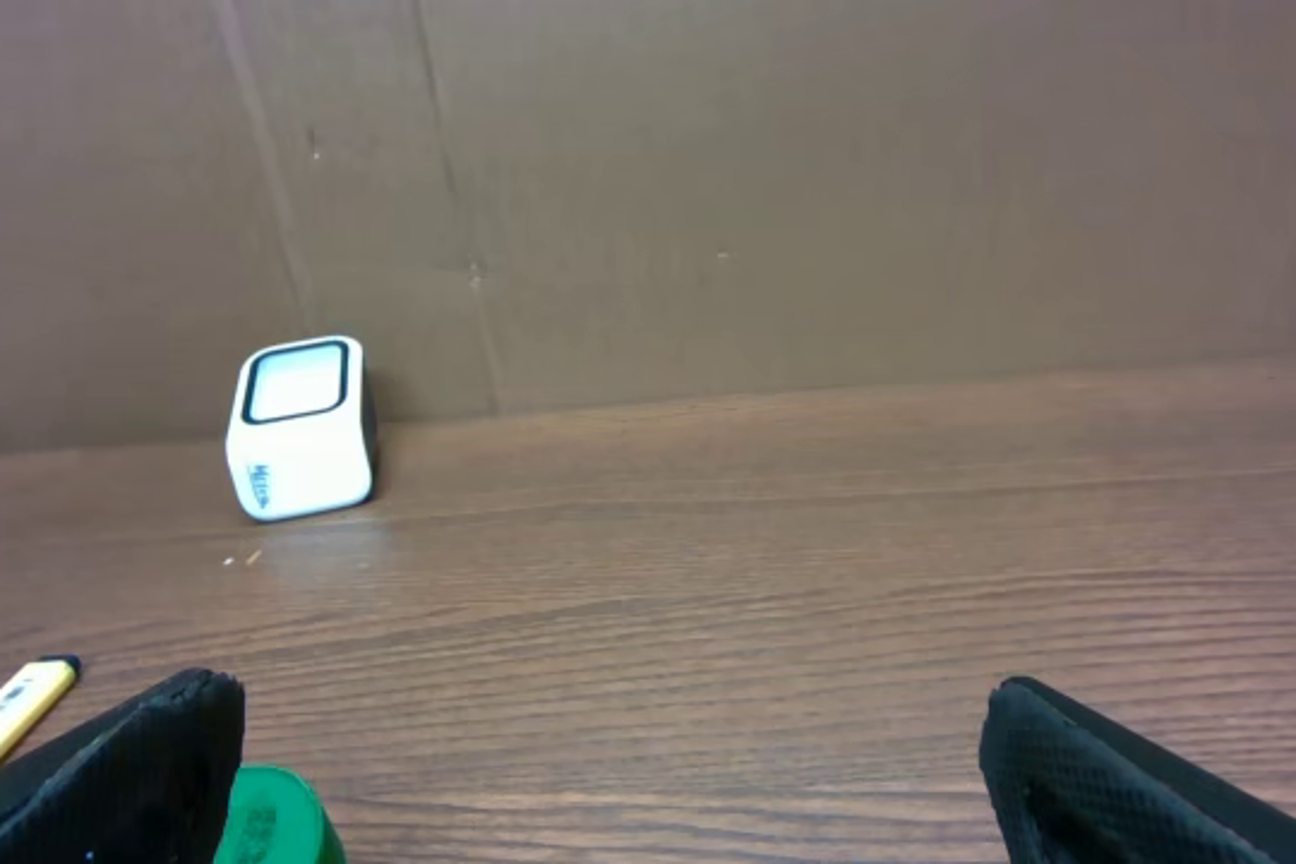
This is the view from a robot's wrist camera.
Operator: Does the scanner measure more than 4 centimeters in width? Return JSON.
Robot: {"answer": true}
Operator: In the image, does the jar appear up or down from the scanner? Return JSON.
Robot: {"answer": "down"}
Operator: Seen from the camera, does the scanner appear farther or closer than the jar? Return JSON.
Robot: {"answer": "farther"}
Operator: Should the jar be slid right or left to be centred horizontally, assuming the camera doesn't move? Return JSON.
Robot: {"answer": "right"}
